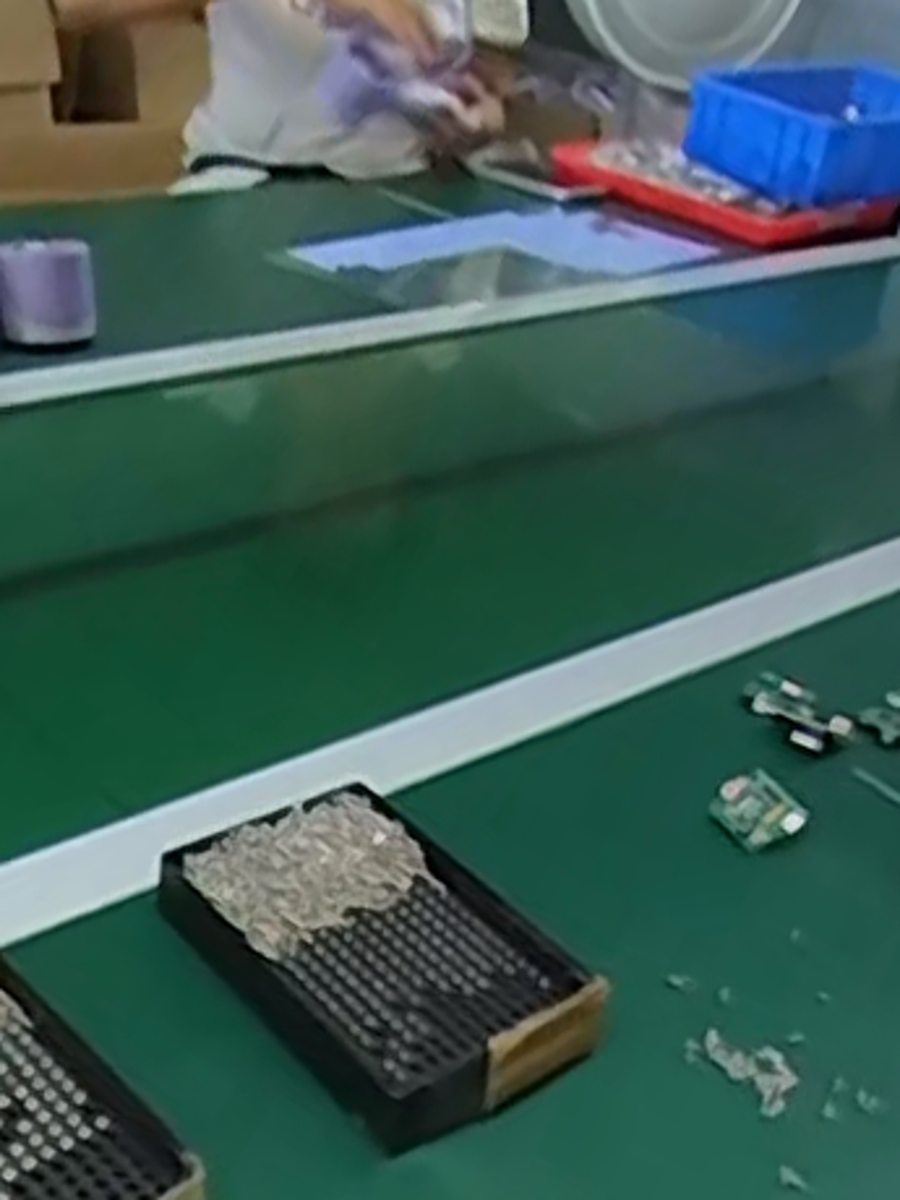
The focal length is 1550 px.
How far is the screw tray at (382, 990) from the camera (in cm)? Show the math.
Edges: (249, 819), (526, 1094)
Physical size ≈ 13.2 cm
Size in pixels = √((526 - 249)² + (1094 - 819)²) = 390 px
Distance = focal length × physical size / size in pixels = 1550 × 13.2 / 390 = 52.5 cm
